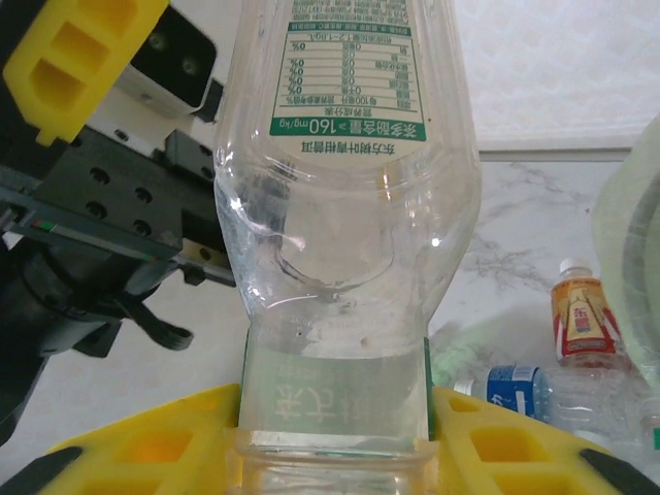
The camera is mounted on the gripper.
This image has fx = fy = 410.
If you measured from the camera, would pixel (585, 407) or pixel (427, 187) be closer?
Pixel (427, 187)
How far from the camera would you say pixel (372, 259) is?
77 mm
For this image, determine the depth of pixel (299, 317).
78 mm
Tell me how far into the scene pixel (659, 354) sits, measured from the camera.
158 mm
Which is nearer to us in this shot, pixel (370, 369) or pixel (22, 279)?
Pixel (370, 369)
Estimate the distance that separates pixel (585, 407) and pixel (372, 259).
412 mm
